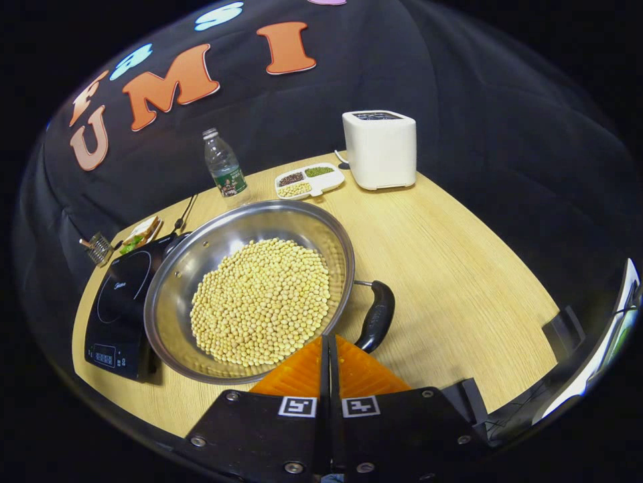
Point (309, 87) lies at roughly 0.50 metres from the camera.
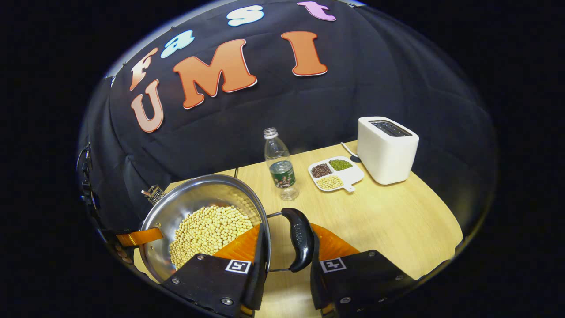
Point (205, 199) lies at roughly 0.23 metres from the camera.
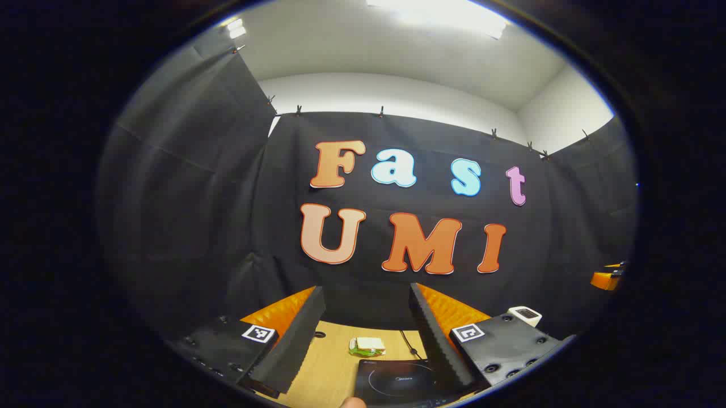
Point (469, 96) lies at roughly 1.57 metres from the camera.
